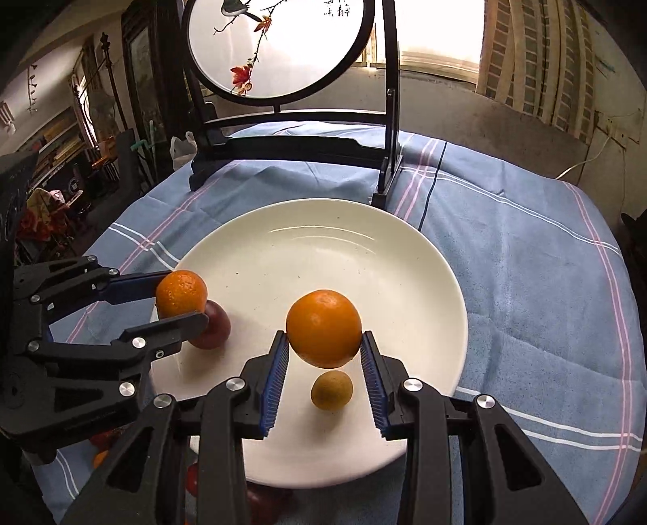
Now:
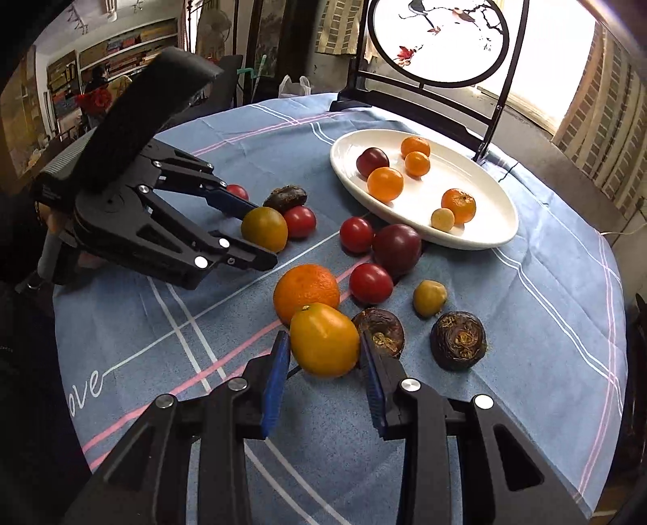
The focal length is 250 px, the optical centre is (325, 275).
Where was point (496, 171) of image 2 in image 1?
[421, 176]
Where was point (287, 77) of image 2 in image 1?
[174, 138]
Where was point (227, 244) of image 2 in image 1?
moved
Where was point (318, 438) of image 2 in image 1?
out of view
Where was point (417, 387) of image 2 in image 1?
on the gripper
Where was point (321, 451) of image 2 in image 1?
out of view
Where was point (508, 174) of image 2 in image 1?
[438, 173]
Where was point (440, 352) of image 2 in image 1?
out of view
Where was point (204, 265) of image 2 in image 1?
moved
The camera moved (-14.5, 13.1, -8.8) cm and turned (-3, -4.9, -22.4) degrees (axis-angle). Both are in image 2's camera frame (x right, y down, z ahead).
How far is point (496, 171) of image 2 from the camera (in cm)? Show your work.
Match in image 1: (421, 176)
Lens distortion: too large to triangulate
Estimated depth ≈ 41.2 cm
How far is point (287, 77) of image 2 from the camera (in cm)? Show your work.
Match in image 1: (174, 138)
Lens distortion: too large to triangulate
Estimated depth ≈ 103.2 cm
